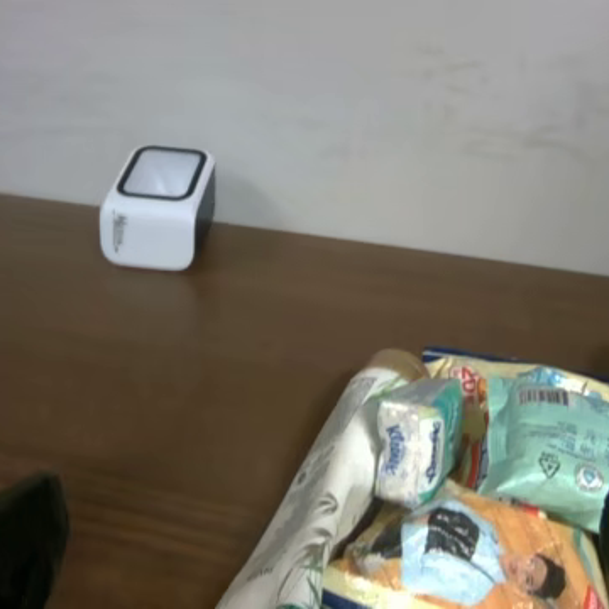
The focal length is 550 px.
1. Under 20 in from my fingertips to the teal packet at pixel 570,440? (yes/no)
Yes
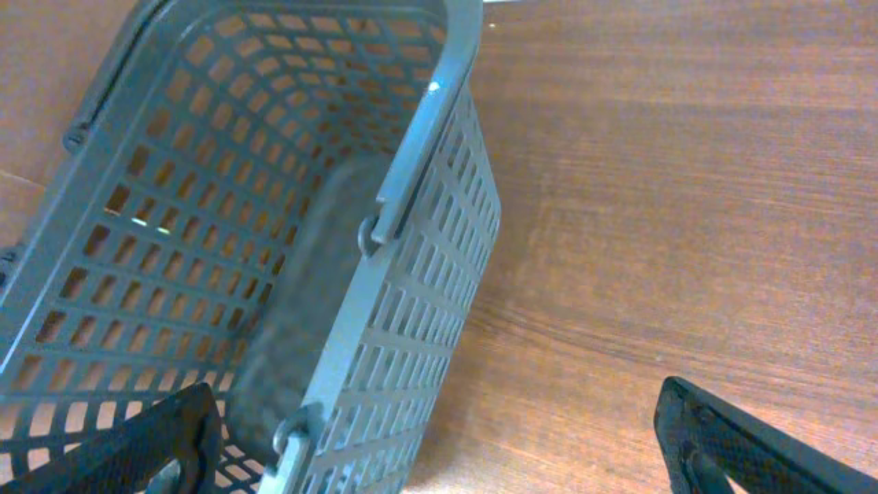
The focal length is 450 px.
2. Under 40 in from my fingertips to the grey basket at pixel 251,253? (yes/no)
Yes
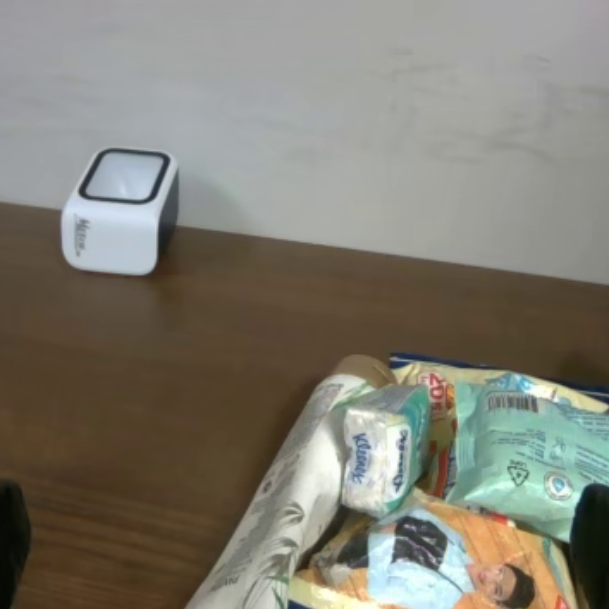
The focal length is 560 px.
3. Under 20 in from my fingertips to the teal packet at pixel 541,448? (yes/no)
Yes
